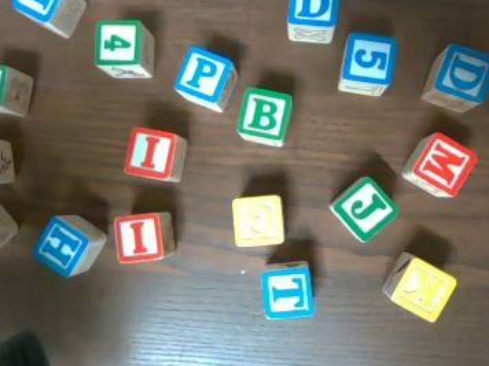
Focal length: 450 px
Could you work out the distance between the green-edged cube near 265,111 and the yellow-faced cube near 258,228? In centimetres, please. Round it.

7 cm

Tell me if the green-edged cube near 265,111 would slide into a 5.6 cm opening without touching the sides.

yep

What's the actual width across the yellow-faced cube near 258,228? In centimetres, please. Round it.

3 cm

